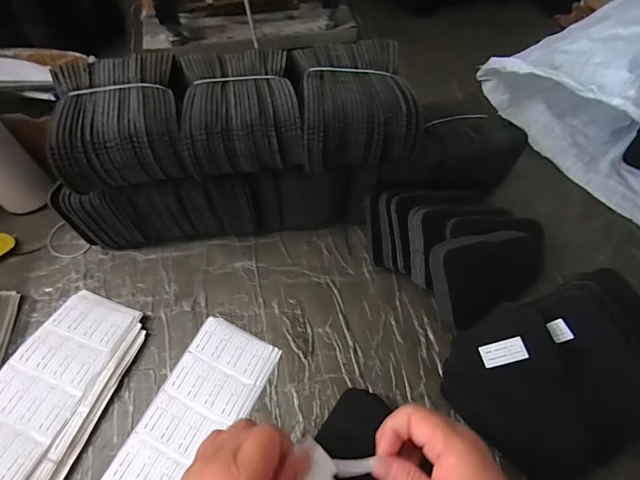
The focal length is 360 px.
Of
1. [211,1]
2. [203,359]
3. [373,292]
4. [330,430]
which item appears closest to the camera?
[330,430]

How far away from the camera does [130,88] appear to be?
0.349 meters

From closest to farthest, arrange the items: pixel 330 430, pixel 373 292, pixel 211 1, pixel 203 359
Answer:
pixel 330 430 < pixel 203 359 < pixel 373 292 < pixel 211 1

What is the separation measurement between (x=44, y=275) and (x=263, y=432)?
0.354 meters

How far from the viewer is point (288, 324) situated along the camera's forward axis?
41.2 centimetres

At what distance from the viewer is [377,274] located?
448 mm

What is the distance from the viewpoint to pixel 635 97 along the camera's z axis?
42.9cm

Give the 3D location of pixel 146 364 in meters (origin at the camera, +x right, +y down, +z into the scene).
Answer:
(-0.185, 0.133, 0.386)

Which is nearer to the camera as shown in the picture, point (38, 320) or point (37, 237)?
point (38, 320)

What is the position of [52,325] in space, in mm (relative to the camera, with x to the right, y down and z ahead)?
(-283, 90, 382)

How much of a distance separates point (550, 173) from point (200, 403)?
21.65 inches

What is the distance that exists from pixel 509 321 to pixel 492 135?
21.9cm

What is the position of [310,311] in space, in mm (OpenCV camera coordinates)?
(-11, 83, 420)

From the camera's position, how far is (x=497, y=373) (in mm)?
357

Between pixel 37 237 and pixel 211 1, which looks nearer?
pixel 37 237

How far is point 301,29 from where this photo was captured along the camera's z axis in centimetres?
61.8

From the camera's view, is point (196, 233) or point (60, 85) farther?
point (196, 233)

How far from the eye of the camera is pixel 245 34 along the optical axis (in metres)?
0.604

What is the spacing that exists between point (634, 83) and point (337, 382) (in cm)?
49.6

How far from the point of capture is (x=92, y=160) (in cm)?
32.9

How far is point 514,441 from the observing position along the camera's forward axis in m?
0.344

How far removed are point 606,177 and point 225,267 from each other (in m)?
0.543

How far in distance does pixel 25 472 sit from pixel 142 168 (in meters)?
0.286
